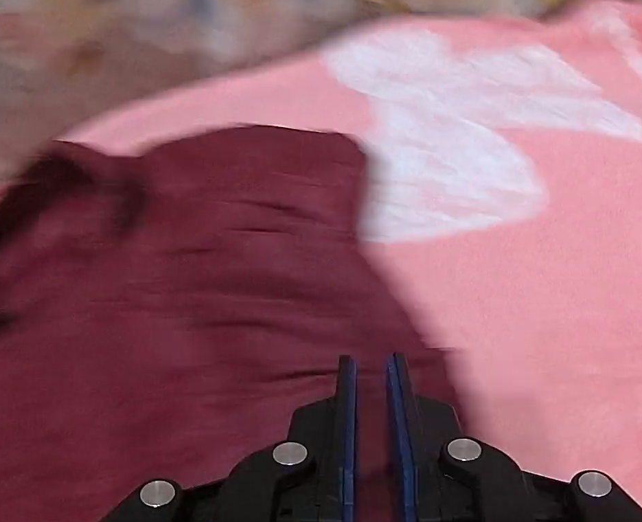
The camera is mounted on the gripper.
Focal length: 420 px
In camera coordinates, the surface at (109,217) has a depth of 22.6 centimetres.
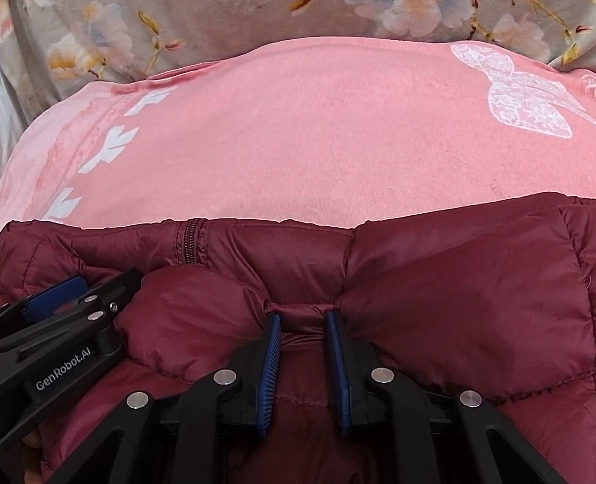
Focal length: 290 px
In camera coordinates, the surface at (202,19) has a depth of 37.7 centimetres.
